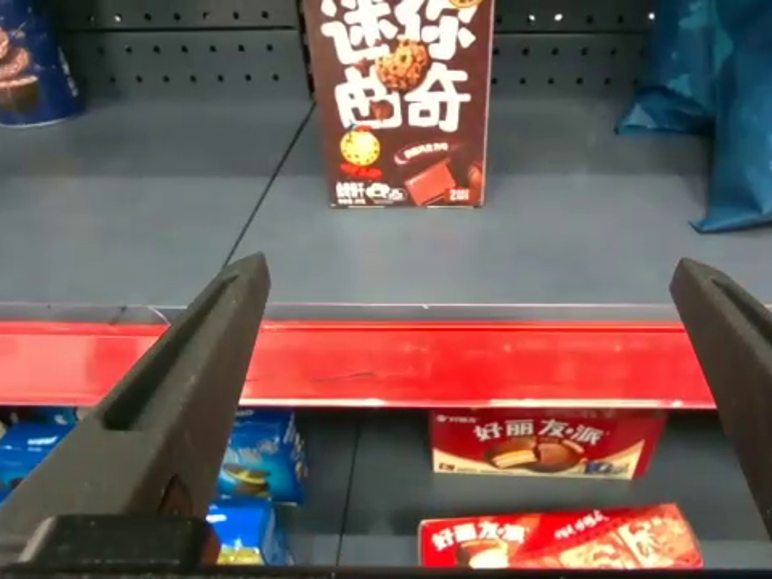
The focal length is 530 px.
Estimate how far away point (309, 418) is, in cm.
71.6
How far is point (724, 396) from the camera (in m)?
0.103
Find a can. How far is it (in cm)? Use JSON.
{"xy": [0, 32], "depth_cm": 37.7}
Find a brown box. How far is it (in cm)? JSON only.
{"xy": [401, 50], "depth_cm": 27.7}
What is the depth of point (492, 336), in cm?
24.5
